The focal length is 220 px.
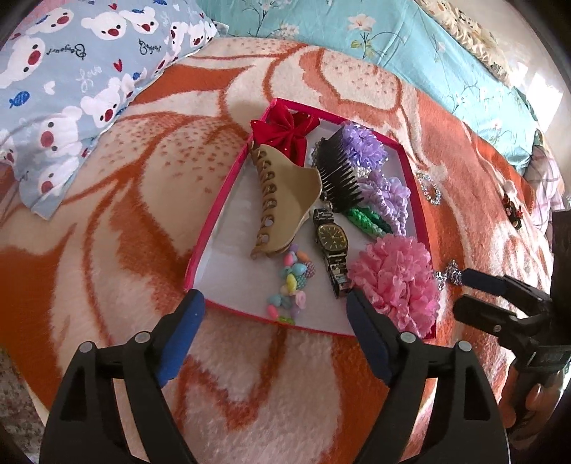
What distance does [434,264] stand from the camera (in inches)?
9.19

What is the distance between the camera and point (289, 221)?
0.17 m

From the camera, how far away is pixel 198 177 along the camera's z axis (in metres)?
0.21

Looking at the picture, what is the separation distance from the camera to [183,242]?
0.17m

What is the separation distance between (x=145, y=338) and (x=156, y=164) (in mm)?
205

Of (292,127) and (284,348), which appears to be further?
(292,127)

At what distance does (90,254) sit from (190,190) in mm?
117

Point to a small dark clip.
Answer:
(512, 211)

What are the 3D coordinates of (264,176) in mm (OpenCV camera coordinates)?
(-8, -50, 189)

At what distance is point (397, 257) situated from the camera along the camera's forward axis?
15.3 centimetres

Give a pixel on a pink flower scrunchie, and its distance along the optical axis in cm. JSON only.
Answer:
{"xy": [396, 282], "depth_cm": 14.6}

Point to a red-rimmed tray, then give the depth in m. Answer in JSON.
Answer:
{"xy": [408, 171], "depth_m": 0.258}

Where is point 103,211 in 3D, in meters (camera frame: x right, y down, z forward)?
(-0.170, -0.021, 0.170)

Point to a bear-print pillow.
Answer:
[64, 89]

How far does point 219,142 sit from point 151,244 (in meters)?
0.15

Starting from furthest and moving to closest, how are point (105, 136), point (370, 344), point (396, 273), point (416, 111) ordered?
point (416, 111) → point (105, 136) → point (396, 273) → point (370, 344)

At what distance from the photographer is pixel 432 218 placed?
0.909 ft

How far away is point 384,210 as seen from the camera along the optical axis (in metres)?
0.19

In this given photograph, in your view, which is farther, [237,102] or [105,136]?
[237,102]

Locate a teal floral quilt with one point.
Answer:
[410,43]

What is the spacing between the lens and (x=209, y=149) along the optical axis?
232mm

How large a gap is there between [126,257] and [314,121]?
274mm

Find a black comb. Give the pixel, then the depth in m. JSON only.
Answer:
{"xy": [337, 171], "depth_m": 0.215}
